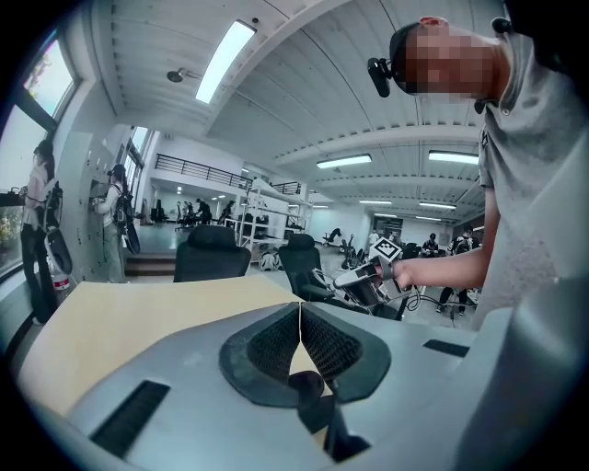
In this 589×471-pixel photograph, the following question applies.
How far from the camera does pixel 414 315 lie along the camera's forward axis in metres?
1.889

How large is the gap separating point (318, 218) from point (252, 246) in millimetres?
2863

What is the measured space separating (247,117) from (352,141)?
191.4cm

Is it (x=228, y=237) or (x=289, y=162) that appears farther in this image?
(x=289, y=162)

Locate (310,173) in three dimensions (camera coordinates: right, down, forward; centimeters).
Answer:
(39.1, -193.4, 413.0)

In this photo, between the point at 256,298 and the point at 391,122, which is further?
the point at 391,122

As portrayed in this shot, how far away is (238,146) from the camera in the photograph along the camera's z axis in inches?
111.51

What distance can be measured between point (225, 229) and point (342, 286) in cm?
83.4

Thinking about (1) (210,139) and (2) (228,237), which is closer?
(2) (228,237)

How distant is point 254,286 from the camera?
69.8 centimetres

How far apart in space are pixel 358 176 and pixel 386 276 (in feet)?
13.862

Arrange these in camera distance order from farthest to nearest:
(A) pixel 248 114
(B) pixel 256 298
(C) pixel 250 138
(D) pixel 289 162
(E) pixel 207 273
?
(D) pixel 289 162, (C) pixel 250 138, (A) pixel 248 114, (E) pixel 207 273, (B) pixel 256 298

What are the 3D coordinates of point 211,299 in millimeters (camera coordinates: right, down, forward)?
(-364, 271, 496)

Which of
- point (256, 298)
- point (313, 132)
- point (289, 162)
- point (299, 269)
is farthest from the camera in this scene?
point (289, 162)

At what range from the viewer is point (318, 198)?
187.19 inches

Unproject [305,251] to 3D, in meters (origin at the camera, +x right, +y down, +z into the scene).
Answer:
(0.072, 0.173, 1.424)

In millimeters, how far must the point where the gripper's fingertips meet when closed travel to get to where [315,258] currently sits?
1391

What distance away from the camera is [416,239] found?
4.245m

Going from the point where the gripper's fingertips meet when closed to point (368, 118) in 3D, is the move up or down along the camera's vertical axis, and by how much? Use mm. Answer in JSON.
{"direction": "up", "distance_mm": 1814}

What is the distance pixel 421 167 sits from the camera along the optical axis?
237.8cm

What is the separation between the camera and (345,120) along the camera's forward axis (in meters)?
1.758

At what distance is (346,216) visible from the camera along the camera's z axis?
15.259ft

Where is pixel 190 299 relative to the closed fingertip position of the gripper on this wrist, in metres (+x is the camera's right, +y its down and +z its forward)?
(-0.443, 0.209, 0.341)

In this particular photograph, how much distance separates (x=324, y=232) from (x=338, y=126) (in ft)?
11.671

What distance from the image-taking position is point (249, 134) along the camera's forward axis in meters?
2.456

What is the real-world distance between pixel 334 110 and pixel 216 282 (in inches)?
97.92

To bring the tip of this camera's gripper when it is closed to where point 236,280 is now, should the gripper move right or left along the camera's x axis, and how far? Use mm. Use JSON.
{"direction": "left", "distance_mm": 351}
